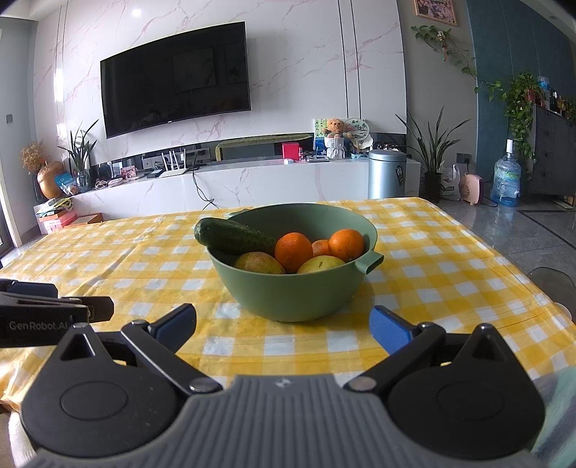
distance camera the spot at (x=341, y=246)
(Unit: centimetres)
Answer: 30.6 cm.
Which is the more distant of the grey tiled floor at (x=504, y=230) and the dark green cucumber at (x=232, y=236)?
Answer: The grey tiled floor is more distant.
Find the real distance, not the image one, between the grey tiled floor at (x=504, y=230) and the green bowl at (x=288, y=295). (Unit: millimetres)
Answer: That's roughly 1830 mm.
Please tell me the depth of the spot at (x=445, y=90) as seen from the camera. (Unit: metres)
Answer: That's 1.672 m.
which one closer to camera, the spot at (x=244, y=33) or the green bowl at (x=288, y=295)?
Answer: the green bowl at (x=288, y=295)
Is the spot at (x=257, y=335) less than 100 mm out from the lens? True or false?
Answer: false
